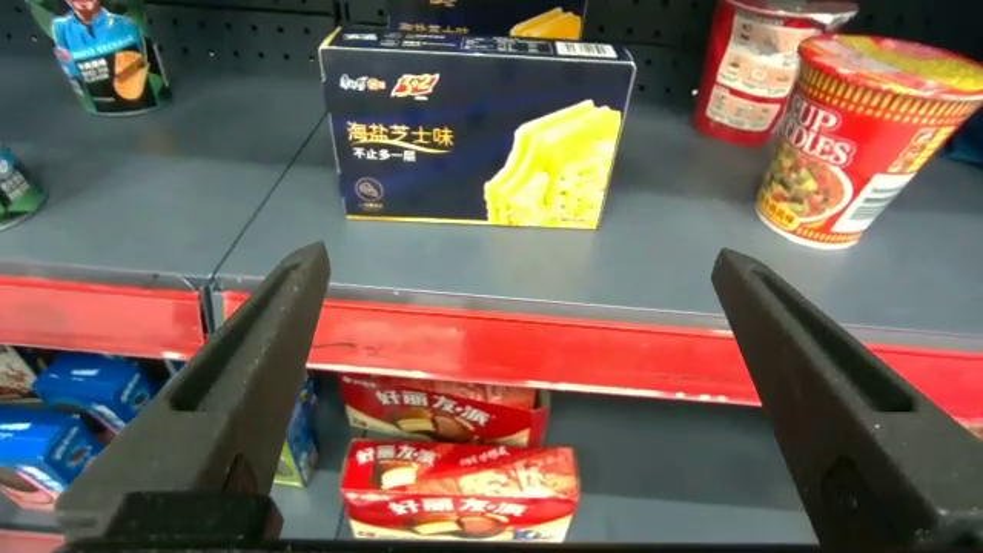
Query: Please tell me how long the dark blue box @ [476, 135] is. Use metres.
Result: About 0.156 metres.
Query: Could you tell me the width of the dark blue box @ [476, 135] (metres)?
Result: About 0.104 metres.
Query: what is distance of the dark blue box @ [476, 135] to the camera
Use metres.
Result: About 0.270 metres.
